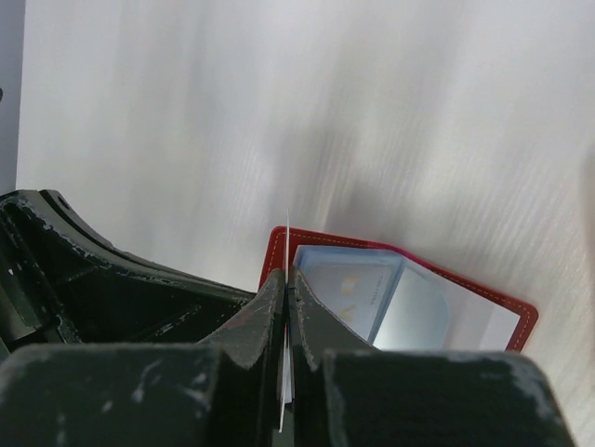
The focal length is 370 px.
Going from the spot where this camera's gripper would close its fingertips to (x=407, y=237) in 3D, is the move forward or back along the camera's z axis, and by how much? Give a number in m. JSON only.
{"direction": "forward", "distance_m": 0.065}

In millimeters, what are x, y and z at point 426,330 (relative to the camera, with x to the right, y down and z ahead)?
(76, 61, 214)

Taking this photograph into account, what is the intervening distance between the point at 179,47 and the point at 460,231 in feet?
0.82

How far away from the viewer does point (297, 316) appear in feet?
0.31

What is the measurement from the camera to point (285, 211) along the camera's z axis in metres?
0.25

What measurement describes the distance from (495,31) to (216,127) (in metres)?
0.19

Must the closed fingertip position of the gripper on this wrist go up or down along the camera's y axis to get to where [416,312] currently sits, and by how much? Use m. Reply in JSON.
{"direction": "down", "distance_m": 0.031}

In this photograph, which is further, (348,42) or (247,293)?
(348,42)

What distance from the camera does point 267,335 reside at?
8.2 centimetres

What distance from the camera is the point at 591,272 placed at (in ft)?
0.56

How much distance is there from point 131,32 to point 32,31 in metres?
0.17

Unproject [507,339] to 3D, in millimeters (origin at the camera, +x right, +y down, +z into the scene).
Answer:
(112, 60, 192)

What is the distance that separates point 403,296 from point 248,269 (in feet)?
0.38

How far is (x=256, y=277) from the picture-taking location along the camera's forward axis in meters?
0.27

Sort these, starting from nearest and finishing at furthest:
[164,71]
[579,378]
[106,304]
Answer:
[106,304] < [579,378] < [164,71]

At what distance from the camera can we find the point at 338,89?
22.5cm

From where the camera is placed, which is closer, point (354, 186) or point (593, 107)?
point (593, 107)

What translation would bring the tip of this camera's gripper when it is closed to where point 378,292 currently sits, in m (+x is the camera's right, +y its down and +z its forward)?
(0.053, 0.020, 0.072)

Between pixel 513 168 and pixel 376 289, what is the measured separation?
0.10 metres

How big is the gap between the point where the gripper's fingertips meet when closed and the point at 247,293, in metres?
0.05

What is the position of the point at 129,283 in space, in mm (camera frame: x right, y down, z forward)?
(-73, 25, 158)

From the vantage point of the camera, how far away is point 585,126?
167 millimetres

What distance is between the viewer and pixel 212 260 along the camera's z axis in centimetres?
29.3

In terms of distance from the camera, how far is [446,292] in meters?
0.21

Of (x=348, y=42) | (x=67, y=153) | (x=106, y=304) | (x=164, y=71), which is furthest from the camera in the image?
(x=67, y=153)

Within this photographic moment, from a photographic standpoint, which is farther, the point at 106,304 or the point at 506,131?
the point at 506,131

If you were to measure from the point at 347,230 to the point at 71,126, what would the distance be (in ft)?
1.05
